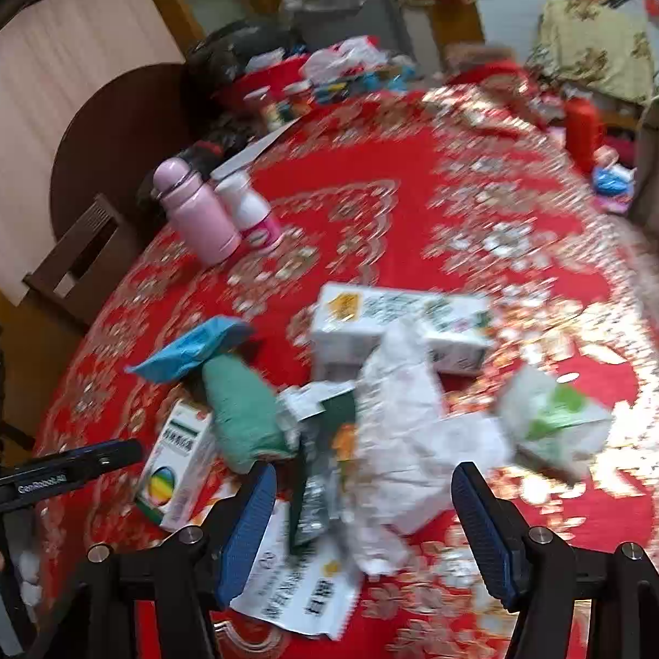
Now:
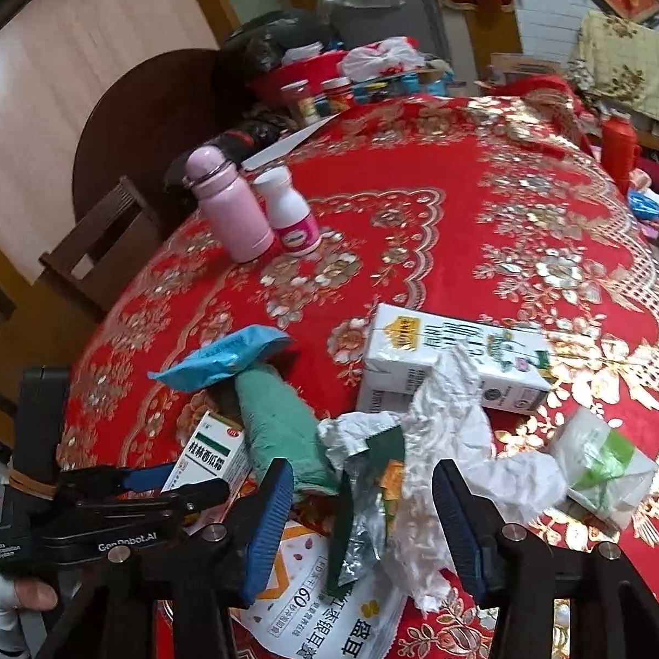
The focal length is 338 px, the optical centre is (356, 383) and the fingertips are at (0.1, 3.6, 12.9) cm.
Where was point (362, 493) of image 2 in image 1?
[318, 456]
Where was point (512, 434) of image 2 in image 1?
[462, 394]
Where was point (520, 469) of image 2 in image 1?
[466, 425]
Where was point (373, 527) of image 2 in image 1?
[328, 488]
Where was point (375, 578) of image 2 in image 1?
[334, 537]
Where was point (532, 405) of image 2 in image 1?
[475, 363]
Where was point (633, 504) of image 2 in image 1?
[589, 453]
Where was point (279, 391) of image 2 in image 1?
[240, 372]
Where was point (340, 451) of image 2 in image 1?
[291, 415]
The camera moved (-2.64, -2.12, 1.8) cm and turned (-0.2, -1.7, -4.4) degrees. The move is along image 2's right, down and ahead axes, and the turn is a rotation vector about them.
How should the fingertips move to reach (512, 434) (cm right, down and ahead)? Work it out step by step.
Same point in image 1: (462, 394)
Lens distortion: too large to triangulate
Depth by eye ≈ 21.1 cm
Right of the camera ≈ 10.6 cm
Down from the camera ≈ 3.5 cm
Offset = (right, down, depth) - fingertips = (10.6, 3.5, 21.1) - (0.1, 3.6, 12.9) = (10.5, -0.1, 8.2) cm
Between the fingers? no
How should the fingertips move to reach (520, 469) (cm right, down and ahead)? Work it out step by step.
Same point in image 1: (466, 425)
Lens distortion: too large to triangulate
Depth by eye ≈ 13.6 cm
Right of the camera ≈ 7.4 cm
Down from the camera ≈ 3.9 cm
Offset = (right, down, depth) - fingertips = (7.4, 3.9, 13.6) - (0.1, 3.6, 12.9) = (7.3, 0.3, 0.7) cm
Between the fingers? no
